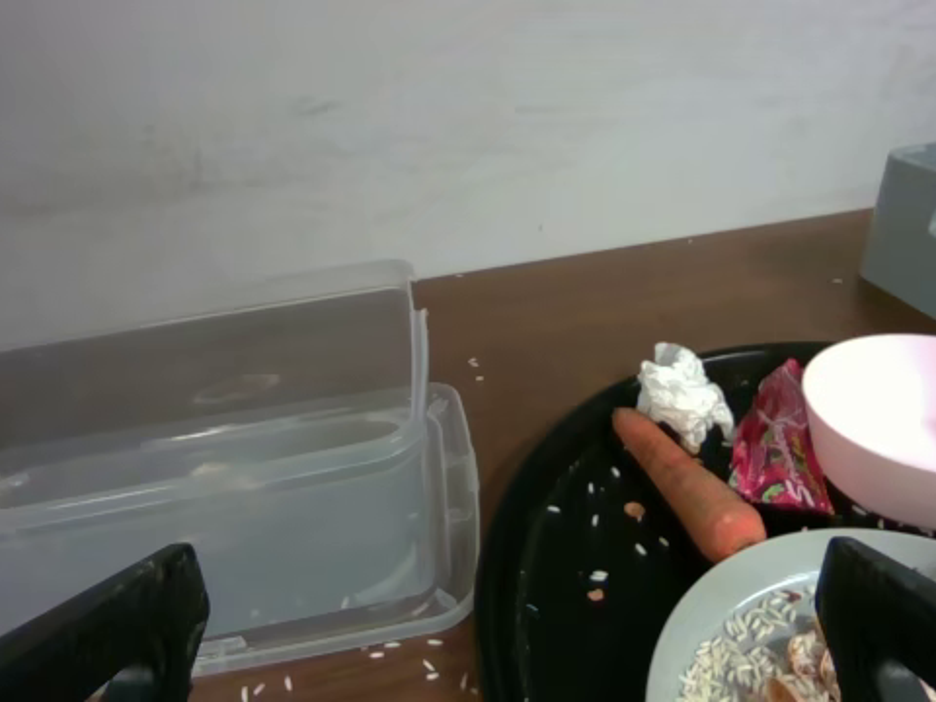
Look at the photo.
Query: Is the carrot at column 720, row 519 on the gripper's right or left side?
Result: Right.
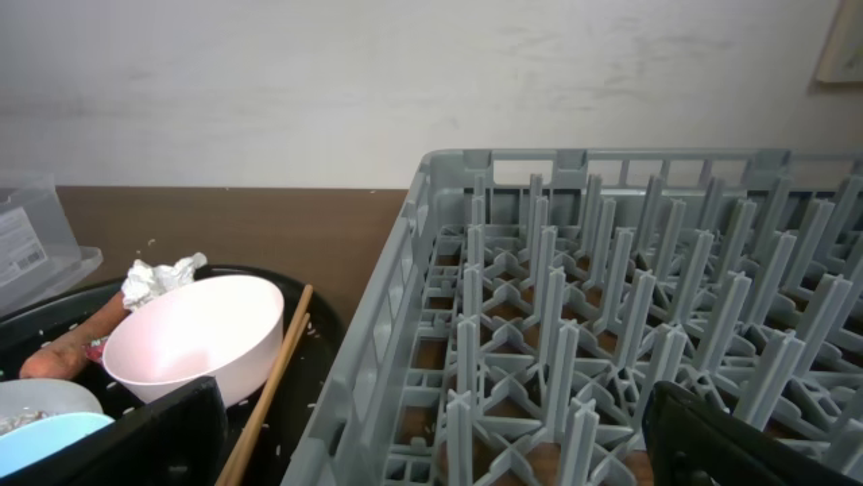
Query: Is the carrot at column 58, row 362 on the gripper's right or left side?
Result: Left.
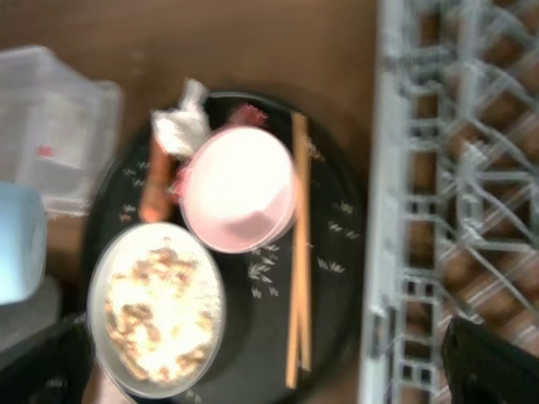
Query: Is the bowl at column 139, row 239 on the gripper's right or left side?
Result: Left.
